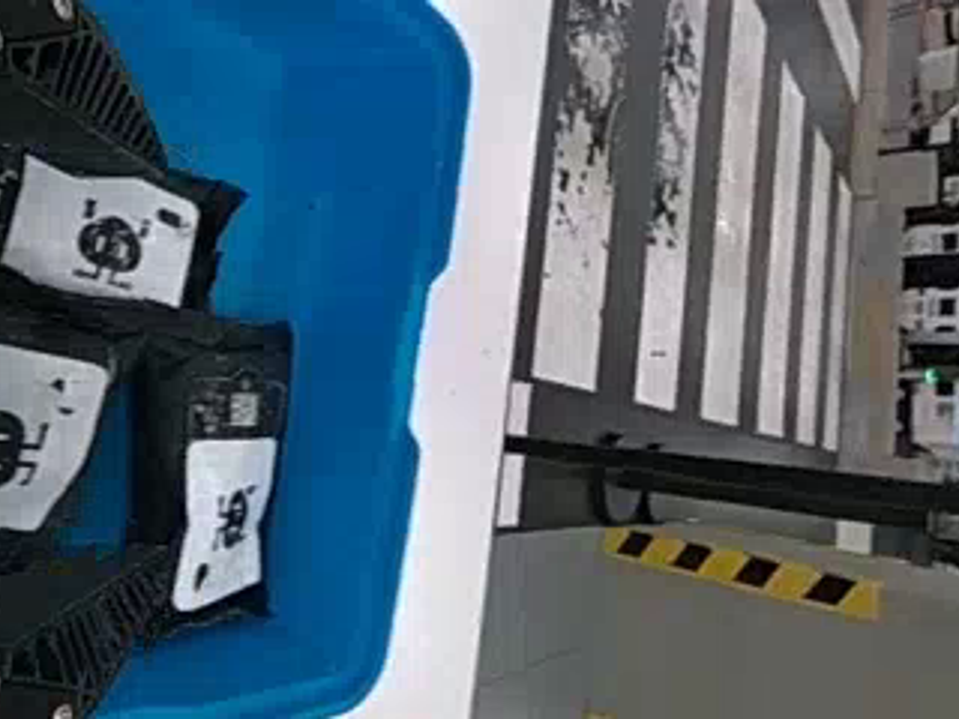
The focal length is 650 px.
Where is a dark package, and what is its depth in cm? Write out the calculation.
Location: (211, 381)
Edges: (199, 624), (217, 325)
Size in pixels = sqrt((217 - 199)^2 + (624 - 325)^2) = 300 px
Physical size: about 13.0 cm
Depth = focal length * physical size / size in pixels = 650 * 13.0 / 300 = 28.2 cm
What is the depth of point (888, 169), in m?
5.560
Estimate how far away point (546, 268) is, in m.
1.934
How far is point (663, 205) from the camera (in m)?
2.555
